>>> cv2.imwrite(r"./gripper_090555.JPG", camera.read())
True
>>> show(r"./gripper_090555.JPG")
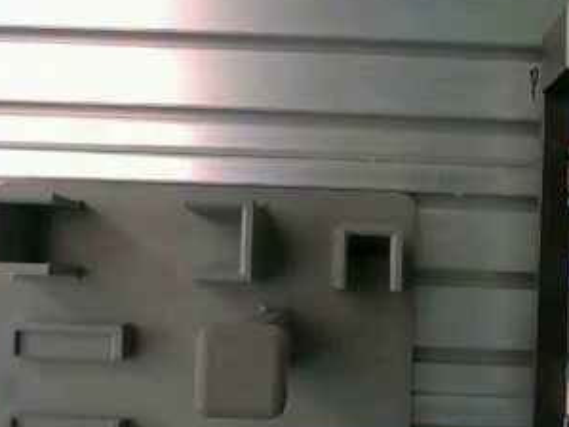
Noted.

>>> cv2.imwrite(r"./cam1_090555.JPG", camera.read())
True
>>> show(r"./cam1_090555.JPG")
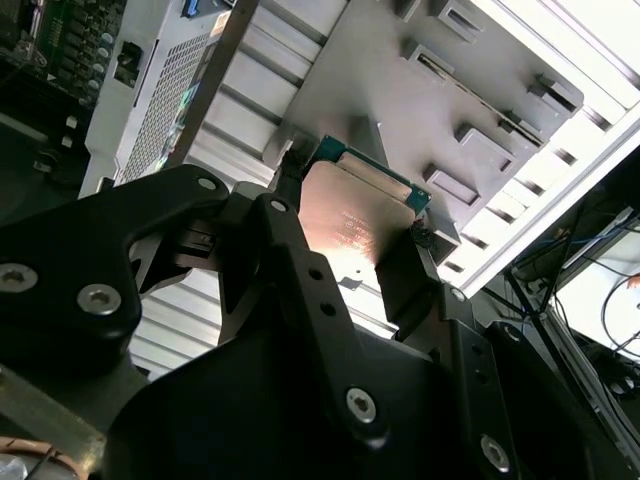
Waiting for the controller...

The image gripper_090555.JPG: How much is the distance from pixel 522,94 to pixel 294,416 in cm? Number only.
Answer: 20.4
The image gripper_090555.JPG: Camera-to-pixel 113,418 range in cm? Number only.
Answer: 38.0
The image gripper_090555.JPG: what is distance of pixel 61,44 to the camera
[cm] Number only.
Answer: 41.2
